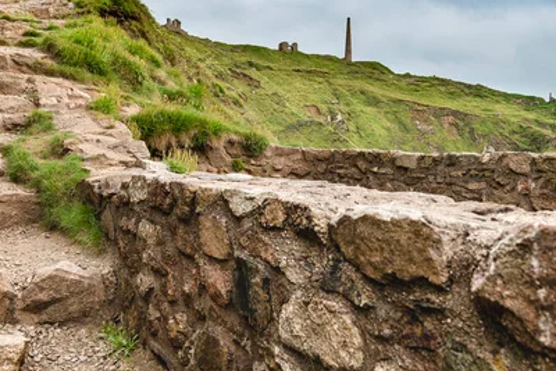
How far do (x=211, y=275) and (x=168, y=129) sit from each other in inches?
185

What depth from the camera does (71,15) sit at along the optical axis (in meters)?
11.7

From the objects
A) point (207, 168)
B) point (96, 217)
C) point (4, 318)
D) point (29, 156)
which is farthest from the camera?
point (207, 168)

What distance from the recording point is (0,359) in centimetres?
275

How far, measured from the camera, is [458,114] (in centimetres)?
2570

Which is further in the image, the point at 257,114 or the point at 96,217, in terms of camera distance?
the point at 257,114

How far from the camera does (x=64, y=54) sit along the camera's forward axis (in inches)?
324

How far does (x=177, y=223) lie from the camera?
8.98 feet

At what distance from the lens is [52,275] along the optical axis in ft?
10.8

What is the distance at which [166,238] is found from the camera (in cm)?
286

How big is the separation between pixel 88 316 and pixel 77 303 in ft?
0.39

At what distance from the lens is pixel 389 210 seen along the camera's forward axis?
1554 mm

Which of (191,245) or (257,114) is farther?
(257,114)

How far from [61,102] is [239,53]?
82.9 feet

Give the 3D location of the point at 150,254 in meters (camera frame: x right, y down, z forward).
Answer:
(-0.80, 0.43, 3.03)

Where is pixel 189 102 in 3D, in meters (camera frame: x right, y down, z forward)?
(-1.70, -1.62, 9.04)

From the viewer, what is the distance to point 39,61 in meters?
7.72

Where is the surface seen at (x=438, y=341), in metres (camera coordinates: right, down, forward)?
(0.48, 0.46, 1.40)

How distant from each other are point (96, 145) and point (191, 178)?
2650mm

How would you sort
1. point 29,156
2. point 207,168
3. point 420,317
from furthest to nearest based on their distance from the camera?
point 207,168 > point 29,156 > point 420,317

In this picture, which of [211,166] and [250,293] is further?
[211,166]

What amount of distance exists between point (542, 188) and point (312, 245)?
4791mm

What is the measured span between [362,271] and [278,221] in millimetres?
481
